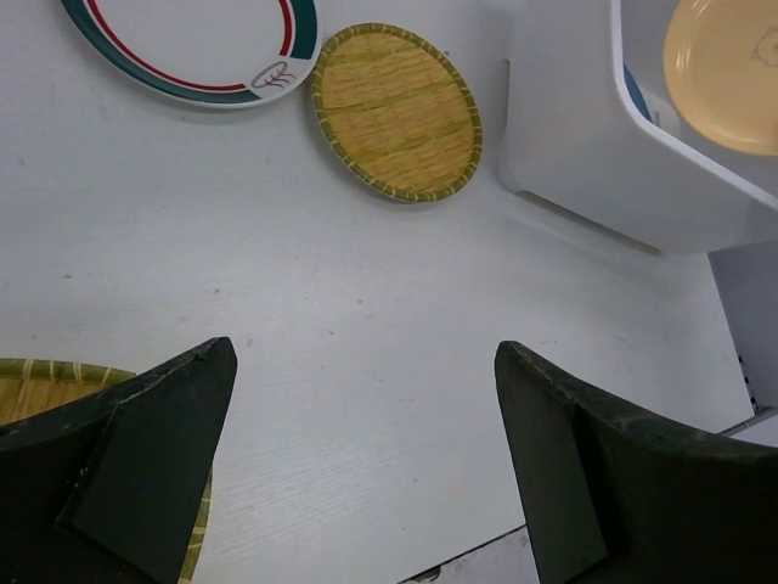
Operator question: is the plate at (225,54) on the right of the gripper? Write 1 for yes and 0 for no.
0
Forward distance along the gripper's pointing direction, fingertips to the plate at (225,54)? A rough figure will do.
About 13 inches.
